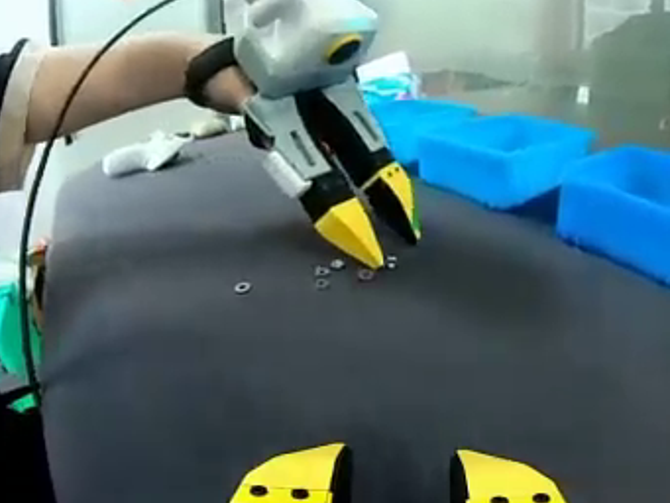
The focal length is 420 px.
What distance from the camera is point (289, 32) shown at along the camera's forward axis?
8.11 inches

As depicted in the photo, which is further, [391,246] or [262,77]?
[391,246]

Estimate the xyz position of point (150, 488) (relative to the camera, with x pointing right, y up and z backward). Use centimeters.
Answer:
(-7.7, -9.2, -13.4)

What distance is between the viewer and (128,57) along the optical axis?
0.845 ft

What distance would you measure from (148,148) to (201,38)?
340 mm

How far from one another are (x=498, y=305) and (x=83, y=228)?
1.343 ft

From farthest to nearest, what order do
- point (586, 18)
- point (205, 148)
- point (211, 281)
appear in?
point (205, 148) → point (586, 18) → point (211, 281)

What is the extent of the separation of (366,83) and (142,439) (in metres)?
0.755

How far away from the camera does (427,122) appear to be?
0.442 metres

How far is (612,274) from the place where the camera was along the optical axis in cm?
22.6

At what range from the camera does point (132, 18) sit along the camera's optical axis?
1.409 m

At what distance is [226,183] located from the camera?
45.7 cm

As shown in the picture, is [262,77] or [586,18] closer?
[262,77]

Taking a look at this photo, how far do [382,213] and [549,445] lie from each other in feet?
0.643

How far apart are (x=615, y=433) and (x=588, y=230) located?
0.542 ft

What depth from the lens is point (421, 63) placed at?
770mm

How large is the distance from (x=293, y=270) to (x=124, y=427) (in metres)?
0.149

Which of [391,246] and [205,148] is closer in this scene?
[391,246]

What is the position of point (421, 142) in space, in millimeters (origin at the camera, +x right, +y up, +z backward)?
(80, 103, -376)

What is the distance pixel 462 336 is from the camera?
7.72 inches

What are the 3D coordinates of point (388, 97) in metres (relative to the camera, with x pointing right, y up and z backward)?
(0.094, 0.291, -0.741)

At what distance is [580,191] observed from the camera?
24.3 cm

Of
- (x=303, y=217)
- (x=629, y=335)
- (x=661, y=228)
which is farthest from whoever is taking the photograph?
(x=303, y=217)
